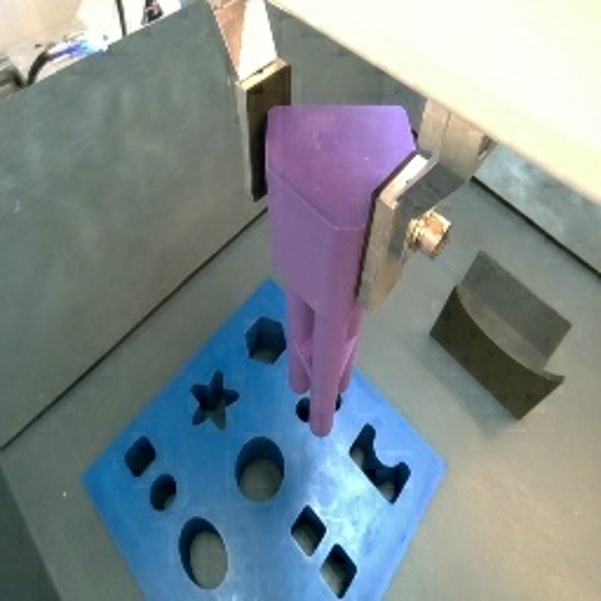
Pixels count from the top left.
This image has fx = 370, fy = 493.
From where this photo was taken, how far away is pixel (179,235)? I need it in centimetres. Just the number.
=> 44
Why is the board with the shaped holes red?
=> The board with the shaped holes is blue, not red.
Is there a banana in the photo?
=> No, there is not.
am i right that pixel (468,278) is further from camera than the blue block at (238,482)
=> yes
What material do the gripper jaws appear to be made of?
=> The gripper jaws appear to be made of metal.
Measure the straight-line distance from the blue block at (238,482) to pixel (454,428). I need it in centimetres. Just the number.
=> 23
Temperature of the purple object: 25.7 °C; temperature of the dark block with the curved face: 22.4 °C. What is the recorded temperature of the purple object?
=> 25.7 °C
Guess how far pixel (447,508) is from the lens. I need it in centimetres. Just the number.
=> 36
